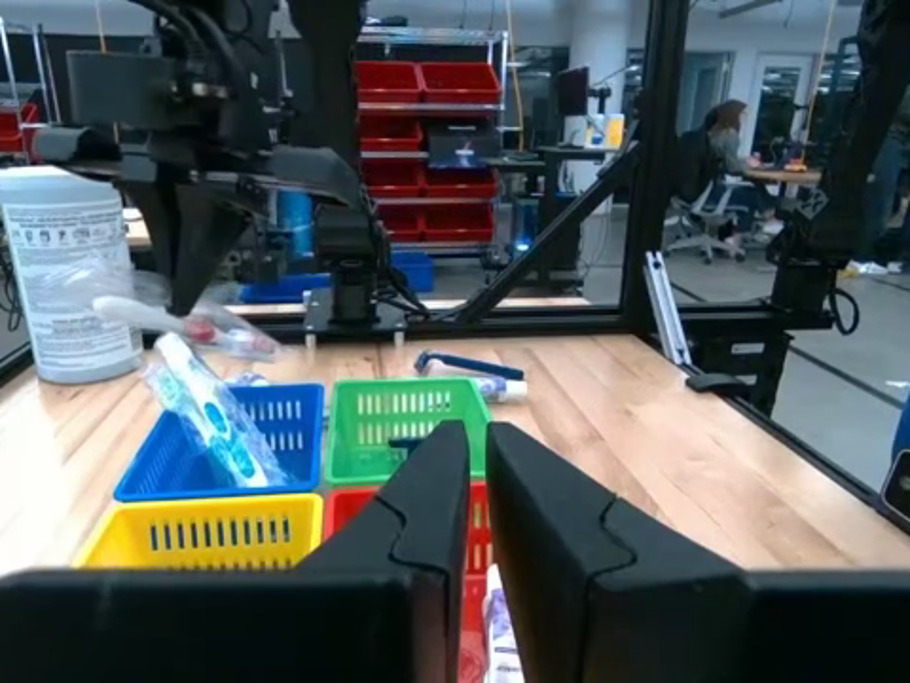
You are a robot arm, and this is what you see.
Operator: Could you work out how far sideways the hand has to go to line up with the blue basket at pixel (175, 473)?
A: right 170 millimetres
B: left 170 millimetres
Robot: B
Operator: Advance the TCP 100 millimetres along its approach direction: would it remain short of the packaged toothbrush at pixel (192, 389)?
A: Yes
B: No
Robot: A
Operator: need the TCP aimed at the blue basket at pixel (175, 473), camera frame up or down?
A: down
B: up
Robot: A
